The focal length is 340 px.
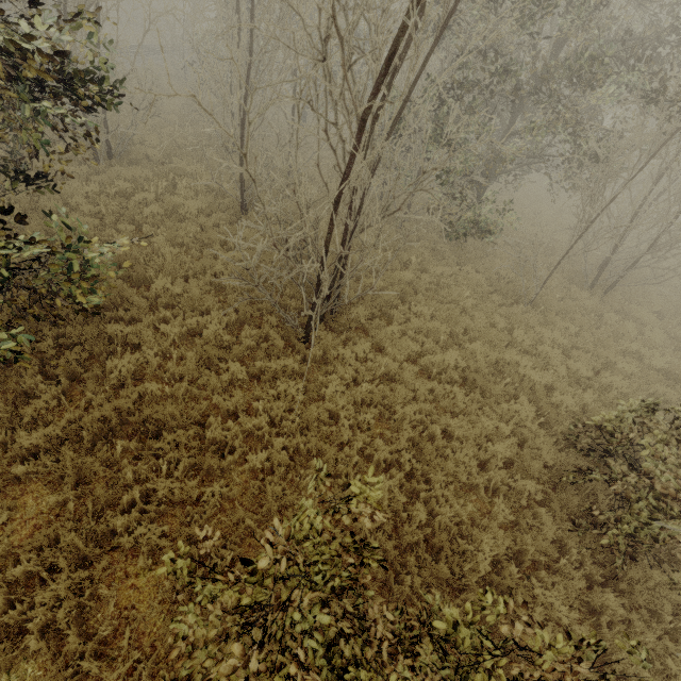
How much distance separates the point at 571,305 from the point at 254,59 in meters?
11.6

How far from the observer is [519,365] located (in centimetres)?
887

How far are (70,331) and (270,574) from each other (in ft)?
22.2

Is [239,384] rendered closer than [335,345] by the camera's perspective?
Yes

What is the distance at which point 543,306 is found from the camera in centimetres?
1094

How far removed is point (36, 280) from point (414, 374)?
6383 millimetres

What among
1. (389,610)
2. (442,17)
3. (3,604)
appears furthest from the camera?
(442,17)

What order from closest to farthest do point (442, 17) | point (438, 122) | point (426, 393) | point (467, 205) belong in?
point (442, 17) < point (426, 393) < point (438, 122) < point (467, 205)

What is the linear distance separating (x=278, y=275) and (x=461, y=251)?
27.8 feet

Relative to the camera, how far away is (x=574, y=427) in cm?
662

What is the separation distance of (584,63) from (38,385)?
44.4 feet

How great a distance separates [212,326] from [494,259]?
11.1 m

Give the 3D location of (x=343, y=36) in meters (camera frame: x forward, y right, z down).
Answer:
(3.43, 0.03, -3.06)

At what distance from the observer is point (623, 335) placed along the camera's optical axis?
36.7ft

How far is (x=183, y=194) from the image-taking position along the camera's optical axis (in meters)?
10.9

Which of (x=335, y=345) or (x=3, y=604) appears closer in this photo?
(x=3, y=604)

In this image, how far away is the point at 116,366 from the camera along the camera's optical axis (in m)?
5.86

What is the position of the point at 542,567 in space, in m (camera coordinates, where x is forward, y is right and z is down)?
(5.23, 3.10, 3.49)

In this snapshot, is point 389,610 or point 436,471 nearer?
point 389,610

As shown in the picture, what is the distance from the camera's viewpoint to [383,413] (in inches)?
265

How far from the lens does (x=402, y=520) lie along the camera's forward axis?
533cm

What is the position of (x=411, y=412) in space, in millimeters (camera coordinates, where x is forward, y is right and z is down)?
(6371, 1324, 1344)

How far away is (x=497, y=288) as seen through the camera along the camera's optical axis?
11336 millimetres
